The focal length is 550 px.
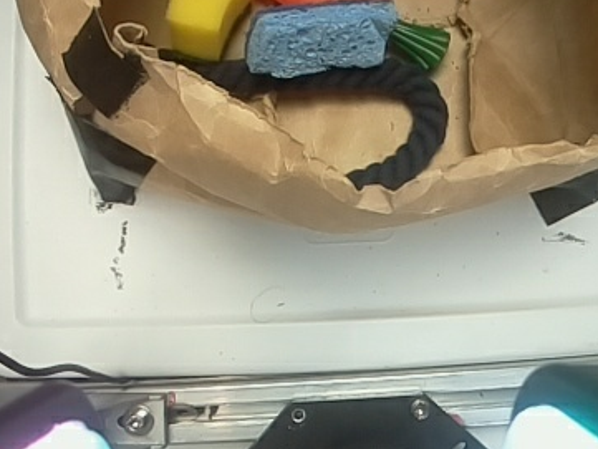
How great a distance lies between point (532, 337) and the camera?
11.32 inches

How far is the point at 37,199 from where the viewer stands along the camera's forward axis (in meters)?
0.297

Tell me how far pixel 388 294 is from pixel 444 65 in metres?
0.128

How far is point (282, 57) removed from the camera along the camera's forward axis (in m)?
0.258

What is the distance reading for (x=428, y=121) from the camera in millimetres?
292

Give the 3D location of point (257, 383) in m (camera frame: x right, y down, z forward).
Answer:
(-0.022, 0.084, 0.289)

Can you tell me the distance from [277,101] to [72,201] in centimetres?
12.5

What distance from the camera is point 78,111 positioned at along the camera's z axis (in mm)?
190

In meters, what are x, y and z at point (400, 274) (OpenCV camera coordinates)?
(0.054, 0.026, 0.291)

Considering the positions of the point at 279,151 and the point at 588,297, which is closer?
the point at 279,151

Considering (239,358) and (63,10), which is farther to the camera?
(239,358)

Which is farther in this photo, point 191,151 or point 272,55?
point 272,55

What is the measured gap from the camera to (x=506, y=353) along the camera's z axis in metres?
0.287

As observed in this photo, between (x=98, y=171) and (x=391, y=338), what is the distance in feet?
0.570

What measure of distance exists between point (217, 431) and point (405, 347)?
0.109 metres

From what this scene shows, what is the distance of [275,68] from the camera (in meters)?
0.261

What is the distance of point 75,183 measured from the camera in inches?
11.70

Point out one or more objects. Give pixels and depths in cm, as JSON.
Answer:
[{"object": "metal rail", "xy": [284, 391], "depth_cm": 28.8}]
